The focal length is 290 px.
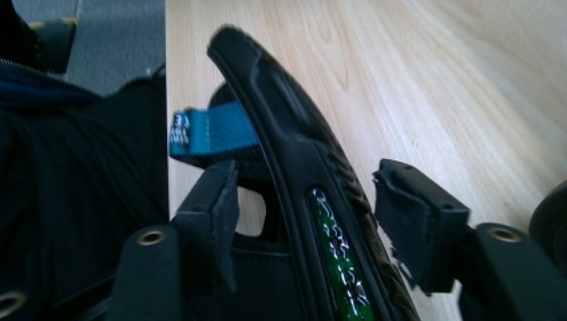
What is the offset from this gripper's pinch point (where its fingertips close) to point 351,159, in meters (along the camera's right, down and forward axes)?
(0.033, -0.007, 0.065)

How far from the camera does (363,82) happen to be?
0.677 feet

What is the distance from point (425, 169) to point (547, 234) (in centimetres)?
6.2

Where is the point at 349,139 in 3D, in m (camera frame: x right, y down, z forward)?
(0.042, -0.013, 0.185)

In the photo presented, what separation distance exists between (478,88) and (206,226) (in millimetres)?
213

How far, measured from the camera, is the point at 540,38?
0.728 ft

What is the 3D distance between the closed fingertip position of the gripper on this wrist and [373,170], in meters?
0.076

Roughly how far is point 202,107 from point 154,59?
98.1 centimetres

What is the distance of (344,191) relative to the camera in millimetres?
90

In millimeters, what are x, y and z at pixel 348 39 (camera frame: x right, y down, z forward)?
(51, -95, 228)

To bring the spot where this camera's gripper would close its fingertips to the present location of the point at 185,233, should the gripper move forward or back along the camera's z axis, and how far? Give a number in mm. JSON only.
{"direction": "back", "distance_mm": 44}

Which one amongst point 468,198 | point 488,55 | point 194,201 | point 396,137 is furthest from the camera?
point 488,55

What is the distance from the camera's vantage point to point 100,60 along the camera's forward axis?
1.044m

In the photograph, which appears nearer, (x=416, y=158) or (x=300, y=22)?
(x=416, y=158)

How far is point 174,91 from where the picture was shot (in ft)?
0.683

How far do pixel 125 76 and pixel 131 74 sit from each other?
24mm

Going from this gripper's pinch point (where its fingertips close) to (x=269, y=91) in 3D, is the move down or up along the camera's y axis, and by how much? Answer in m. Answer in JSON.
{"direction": "up", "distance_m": 0.032}

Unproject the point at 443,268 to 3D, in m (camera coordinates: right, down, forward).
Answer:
(0.041, 0.027, 0.073)

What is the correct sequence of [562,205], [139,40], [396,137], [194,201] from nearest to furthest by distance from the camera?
[194,201], [562,205], [396,137], [139,40]

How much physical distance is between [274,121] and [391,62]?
14.9 cm

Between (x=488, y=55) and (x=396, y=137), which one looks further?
(x=488, y=55)

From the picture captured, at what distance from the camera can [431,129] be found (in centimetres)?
18.6

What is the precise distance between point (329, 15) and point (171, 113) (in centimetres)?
15.1

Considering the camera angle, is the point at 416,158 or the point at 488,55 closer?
the point at 416,158

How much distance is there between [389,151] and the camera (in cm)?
18.0

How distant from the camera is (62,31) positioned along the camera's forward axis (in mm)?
1083

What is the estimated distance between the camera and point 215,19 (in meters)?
0.244
